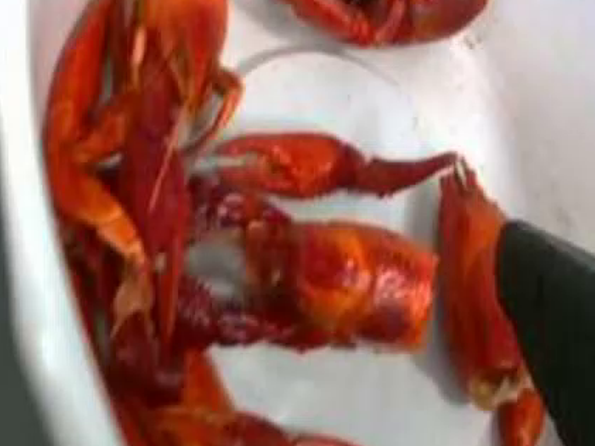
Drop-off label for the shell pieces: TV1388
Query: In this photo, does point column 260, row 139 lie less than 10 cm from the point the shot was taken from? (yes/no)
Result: no
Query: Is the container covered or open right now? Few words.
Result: Open, no cover on it
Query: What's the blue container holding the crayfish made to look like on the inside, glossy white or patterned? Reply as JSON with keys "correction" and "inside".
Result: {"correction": "the container is white, not blue", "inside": "plain white"}
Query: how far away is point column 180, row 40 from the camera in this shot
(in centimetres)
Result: 18.4 cm
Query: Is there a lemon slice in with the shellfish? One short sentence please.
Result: No, there's no lemon slice in view.
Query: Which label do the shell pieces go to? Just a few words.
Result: Label TV1388
